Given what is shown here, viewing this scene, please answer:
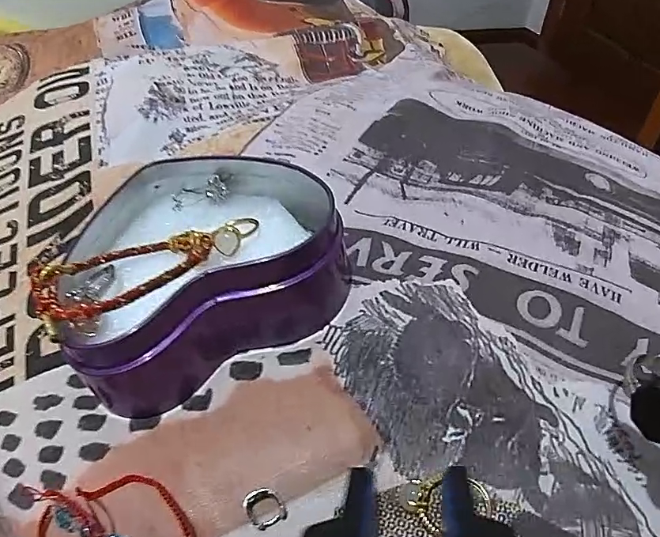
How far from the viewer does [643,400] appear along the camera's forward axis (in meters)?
0.102

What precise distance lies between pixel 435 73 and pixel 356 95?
0.264 ft

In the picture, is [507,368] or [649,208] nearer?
[507,368]

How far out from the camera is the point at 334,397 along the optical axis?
14.1 cm

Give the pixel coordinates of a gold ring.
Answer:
(421, 496)

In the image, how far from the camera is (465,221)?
194 millimetres

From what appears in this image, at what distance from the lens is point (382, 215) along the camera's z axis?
0.660 feet

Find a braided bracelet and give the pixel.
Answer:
(125,283)

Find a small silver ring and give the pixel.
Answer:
(263,508)

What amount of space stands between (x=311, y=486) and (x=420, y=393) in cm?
4.3

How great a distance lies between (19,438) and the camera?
0.139 m

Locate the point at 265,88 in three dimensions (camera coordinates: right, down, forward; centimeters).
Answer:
(-4.8, -12.7, 32.4)

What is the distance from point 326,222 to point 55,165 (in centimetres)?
19.3

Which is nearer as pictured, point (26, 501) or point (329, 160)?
point (26, 501)

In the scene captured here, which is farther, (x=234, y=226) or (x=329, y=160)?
(x=329, y=160)

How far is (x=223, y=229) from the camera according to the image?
16.7cm

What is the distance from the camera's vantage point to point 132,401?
0.456 ft

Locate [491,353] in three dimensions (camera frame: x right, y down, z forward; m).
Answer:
(0.050, 0.026, 0.145)

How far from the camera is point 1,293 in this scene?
0.192 metres

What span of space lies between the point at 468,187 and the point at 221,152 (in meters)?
0.125
